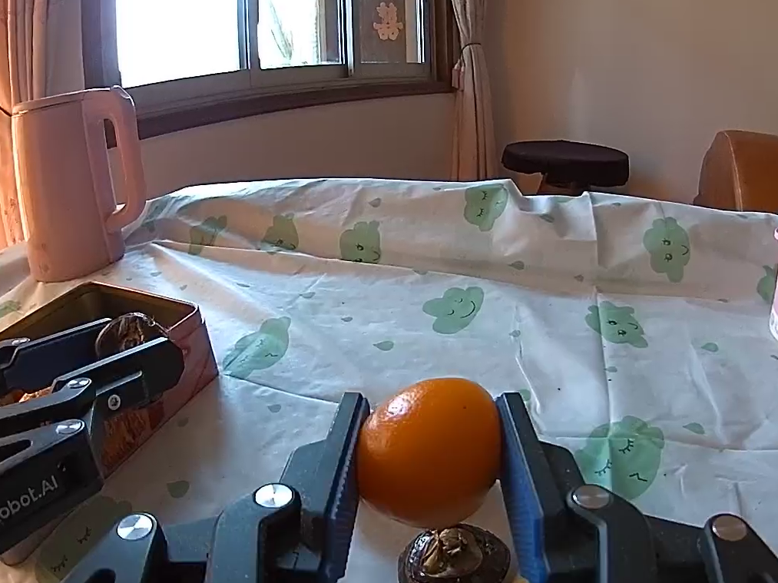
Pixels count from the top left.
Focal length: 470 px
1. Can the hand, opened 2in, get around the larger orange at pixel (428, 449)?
yes
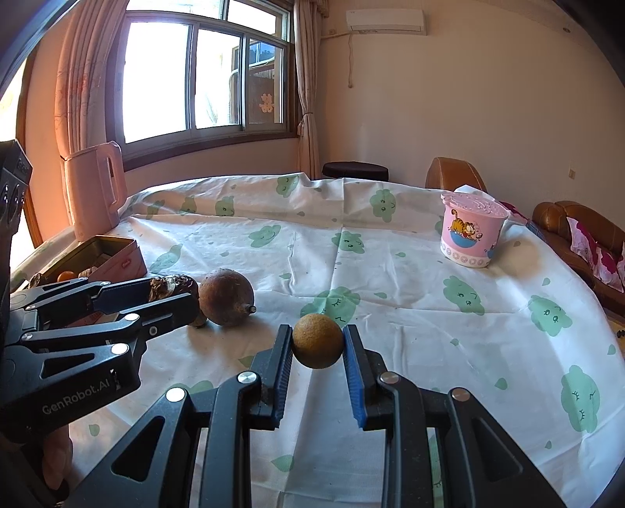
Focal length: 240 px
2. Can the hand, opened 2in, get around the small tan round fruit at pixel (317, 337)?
yes
